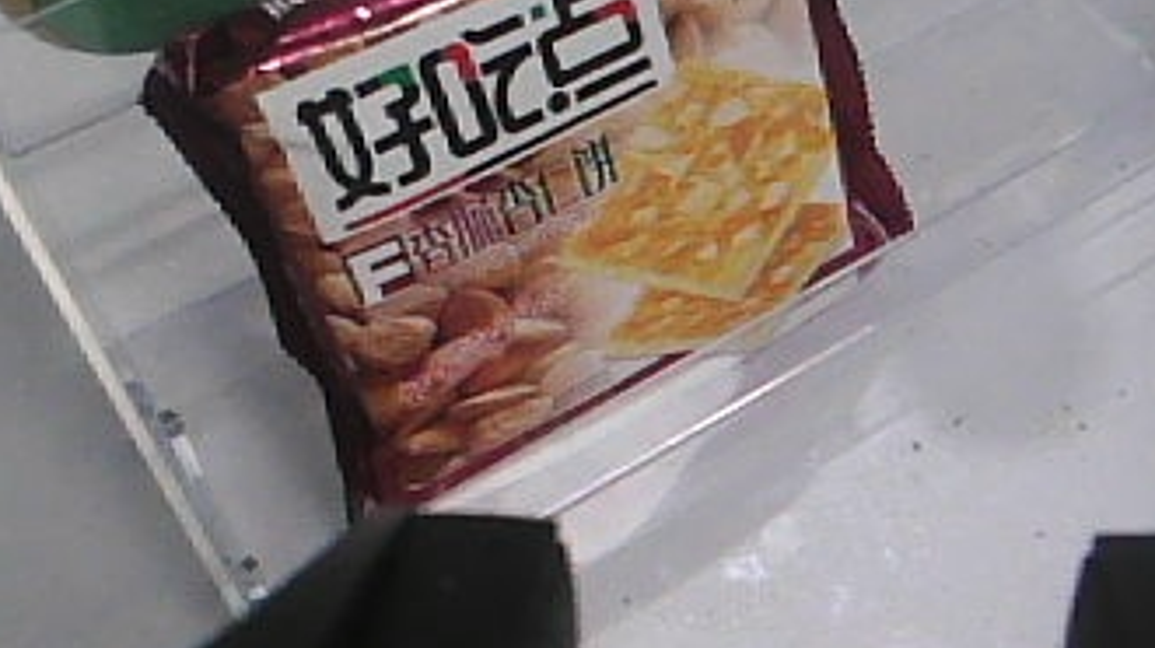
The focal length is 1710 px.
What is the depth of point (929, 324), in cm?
43.5
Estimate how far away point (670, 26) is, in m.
0.36
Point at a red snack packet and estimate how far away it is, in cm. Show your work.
Location: (537, 148)
Edges: (268, 288), (835, 4)
Size in pixels = sqrt((835 - 268)^2 + (288 - 4)^2) = 634 px
Physical size: about 13.5 cm
Distance = focal length * physical size / size in pixels = 1710 * 13.5 / 634 = 36.4 cm
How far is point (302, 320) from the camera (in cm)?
34.9
